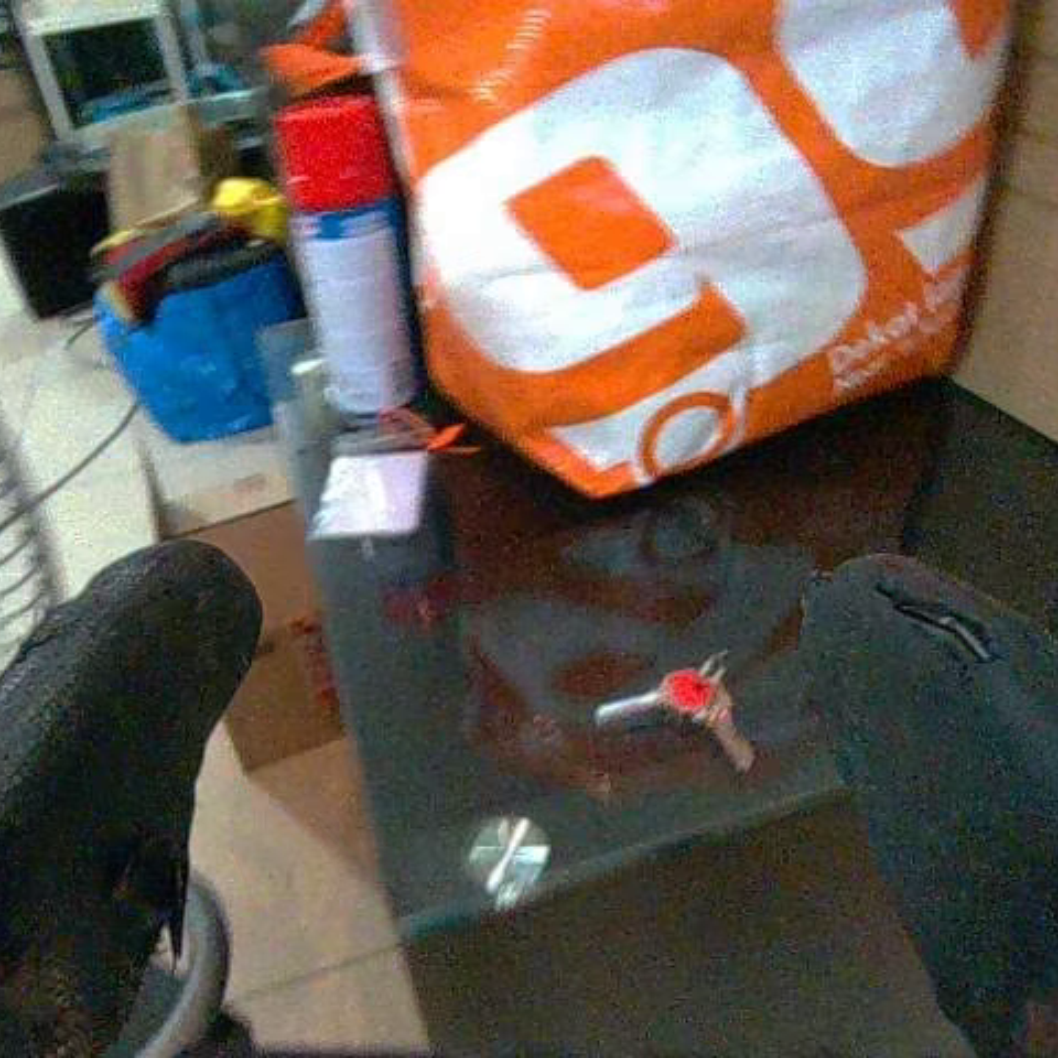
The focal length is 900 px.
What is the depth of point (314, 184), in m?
0.51
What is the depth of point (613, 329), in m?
0.44
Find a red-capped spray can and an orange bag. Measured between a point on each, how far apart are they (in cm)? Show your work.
Red-capped spray can: pixel (349, 225), depth ≈ 52.0 cm
Orange bag: pixel (697, 214), depth ≈ 41.2 cm
Gap across the image ≈ 17.5 cm
Depth gap = 52.0 - 41.2 = 10.8 cm
Distance = sqrt(gap across the image^2 + depth gap^2) = sqrt(17.5^2 + 10.8^2) = 20.6 cm
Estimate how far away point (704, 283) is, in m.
0.43
